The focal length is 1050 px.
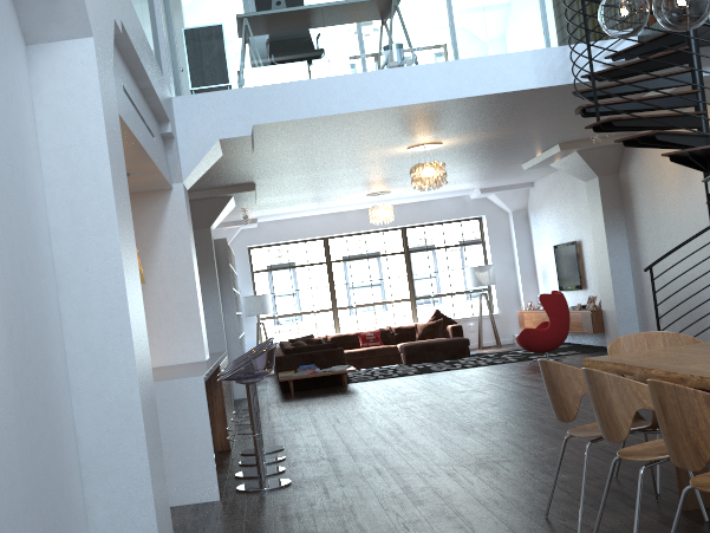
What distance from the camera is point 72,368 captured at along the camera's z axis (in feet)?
14.8

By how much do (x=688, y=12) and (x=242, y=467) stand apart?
5318mm

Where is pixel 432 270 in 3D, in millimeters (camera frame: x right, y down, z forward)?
(1536, 77, 21085)

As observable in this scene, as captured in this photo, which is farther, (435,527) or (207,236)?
(207,236)

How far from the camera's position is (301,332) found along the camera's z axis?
20837 millimetres

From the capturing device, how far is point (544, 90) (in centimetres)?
1027

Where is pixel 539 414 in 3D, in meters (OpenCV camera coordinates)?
(1.66, 1.34, 9.63)

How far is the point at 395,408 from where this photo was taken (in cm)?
1159

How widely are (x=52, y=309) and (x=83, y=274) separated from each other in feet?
0.80

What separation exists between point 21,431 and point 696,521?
3207 mm

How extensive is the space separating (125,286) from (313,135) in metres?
6.58

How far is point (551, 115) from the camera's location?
39.1ft

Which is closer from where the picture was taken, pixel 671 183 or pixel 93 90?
pixel 93 90

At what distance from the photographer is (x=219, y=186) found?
550 inches

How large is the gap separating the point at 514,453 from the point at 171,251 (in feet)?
12.6

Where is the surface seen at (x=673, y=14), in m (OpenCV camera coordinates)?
(1.32, -1.04, 4.53)

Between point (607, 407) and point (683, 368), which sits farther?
point (683, 368)

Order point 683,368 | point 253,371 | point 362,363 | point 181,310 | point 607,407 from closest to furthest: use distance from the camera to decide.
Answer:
point 607,407 < point 683,368 < point 253,371 < point 181,310 < point 362,363

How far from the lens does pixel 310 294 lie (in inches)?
821

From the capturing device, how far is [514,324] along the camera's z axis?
2083 cm

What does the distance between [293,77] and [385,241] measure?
11.3 meters

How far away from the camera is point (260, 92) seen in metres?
9.85

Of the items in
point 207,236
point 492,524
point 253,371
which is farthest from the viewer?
point 207,236
